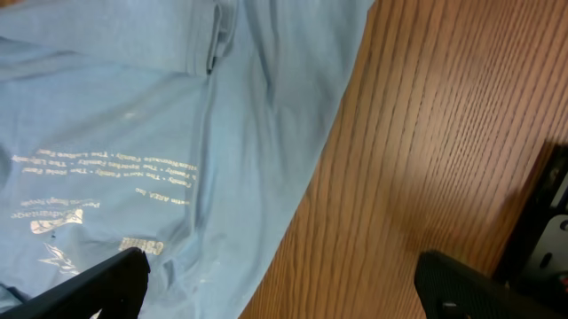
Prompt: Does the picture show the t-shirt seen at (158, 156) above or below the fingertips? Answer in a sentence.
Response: In the picture, the t-shirt seen at (158, 156) is above the fingertips.

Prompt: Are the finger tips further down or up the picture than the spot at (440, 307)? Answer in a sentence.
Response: In the picture, the finger tips appear further up.

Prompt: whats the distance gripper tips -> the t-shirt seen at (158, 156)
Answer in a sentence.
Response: The gap from the gripper tips to the t-shirt seen at (158, 156) is around 19.5 centimetres.

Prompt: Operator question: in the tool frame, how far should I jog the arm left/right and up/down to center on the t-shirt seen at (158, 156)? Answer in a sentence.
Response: To line the gripper up with the t-shirt seen at (158, 156) in its own frame, it should move 10.9 centimetres left and 3.2 centimetres down.

